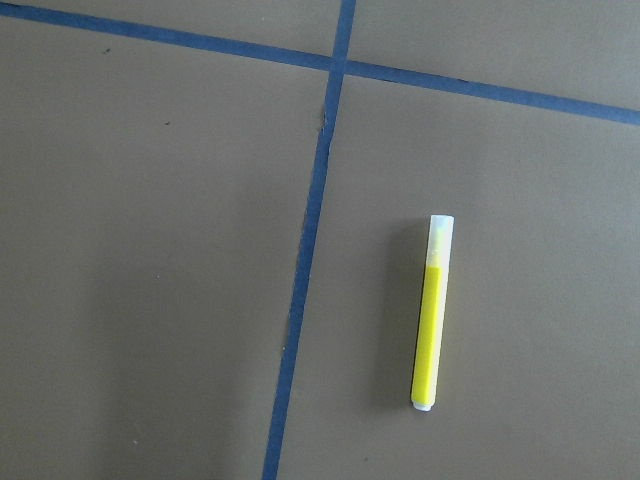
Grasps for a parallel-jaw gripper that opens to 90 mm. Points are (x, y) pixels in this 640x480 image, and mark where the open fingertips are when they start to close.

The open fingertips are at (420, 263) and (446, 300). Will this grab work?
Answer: No

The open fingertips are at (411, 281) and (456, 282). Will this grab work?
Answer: Yes

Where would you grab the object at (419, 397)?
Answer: [[403, 308], [456, 313]]

